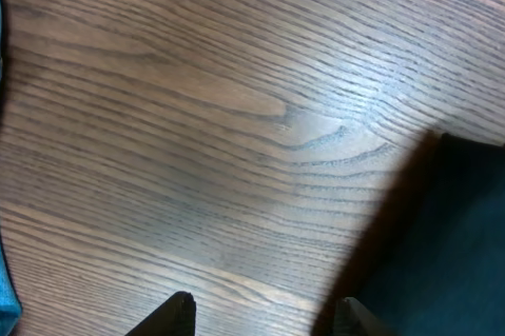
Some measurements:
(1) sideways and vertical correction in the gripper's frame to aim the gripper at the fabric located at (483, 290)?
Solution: right: 12.2 centimeters / down: 6.3 centimeters
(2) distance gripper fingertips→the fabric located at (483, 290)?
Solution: 15.8 centimeters
